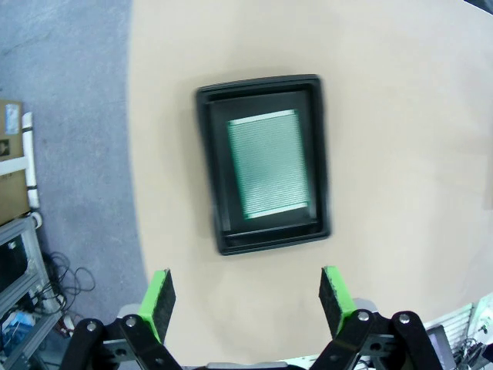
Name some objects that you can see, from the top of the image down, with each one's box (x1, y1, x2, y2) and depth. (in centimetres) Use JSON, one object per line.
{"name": "black plastic tray", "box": [196, 75, 330, 255], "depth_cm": 30.7}
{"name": "cardboard box", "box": [0, 99, 29, 225], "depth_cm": 103.0}
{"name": "green ridged rectangular sheet", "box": [228, 109, 310, 219], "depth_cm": 32.7}
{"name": "white pipe", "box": [22, 113, 39, 209], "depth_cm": 115.4}
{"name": "metal frame", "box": [0, 217, 62, 370], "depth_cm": 107.3}
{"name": "black cable", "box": [32, 252, 96, 315], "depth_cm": 129.1}

